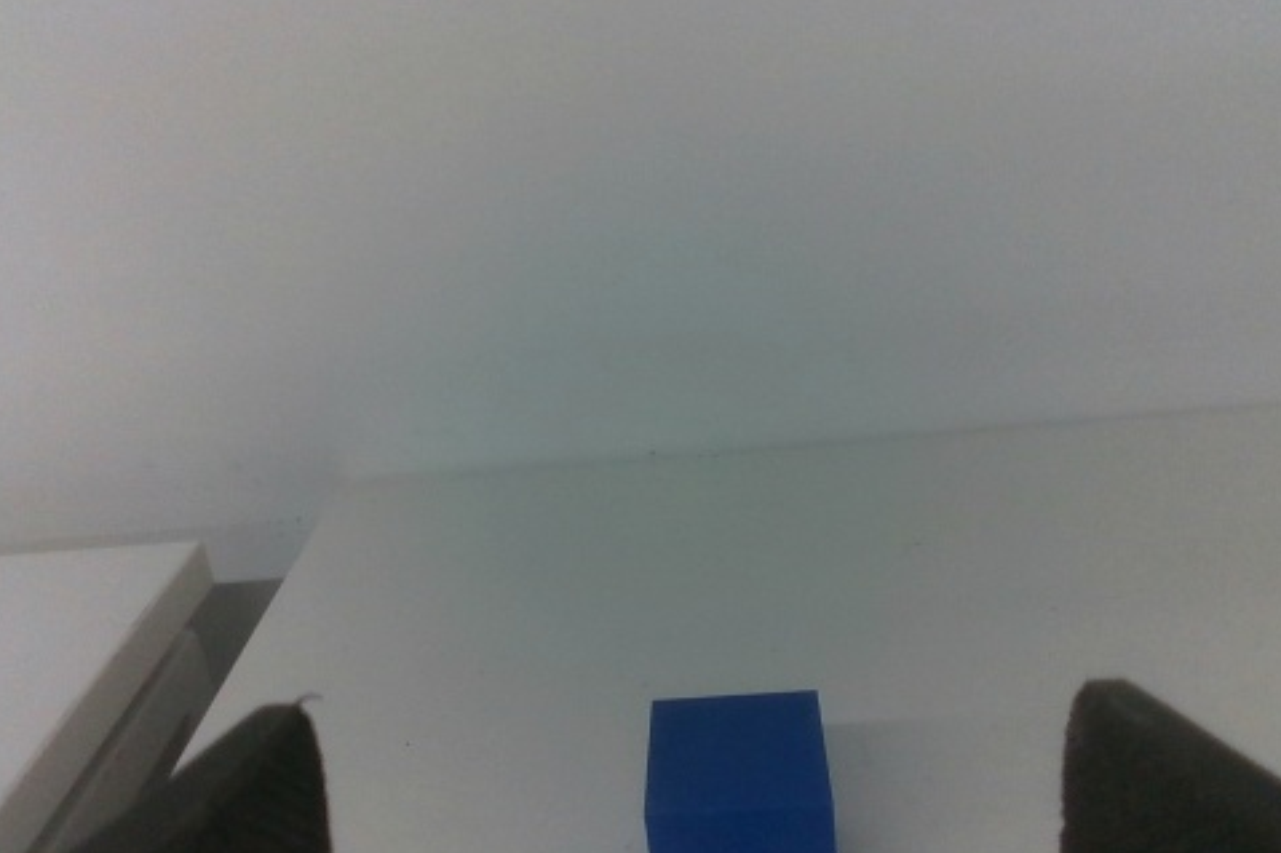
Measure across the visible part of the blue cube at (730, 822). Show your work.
Real span: about 4.8 cm
Endpoints: (645, 828), (832, 817)
Span in the image = sqrt((832 - 645)^2 + (828 - 817)^2) = 187 px
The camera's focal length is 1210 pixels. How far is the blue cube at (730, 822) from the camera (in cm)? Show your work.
Distance from the camera = focal length * real span / span in the image = 1210 * 4.8 / 187 = 31.1 cm
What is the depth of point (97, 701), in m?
0.488
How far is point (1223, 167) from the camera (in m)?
0.562
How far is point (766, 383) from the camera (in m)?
0.616
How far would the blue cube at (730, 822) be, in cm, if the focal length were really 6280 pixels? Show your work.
Distance from the camera = focal length * real span / span in the image = 6280 * 4.8 / 187 = 161.2 cm
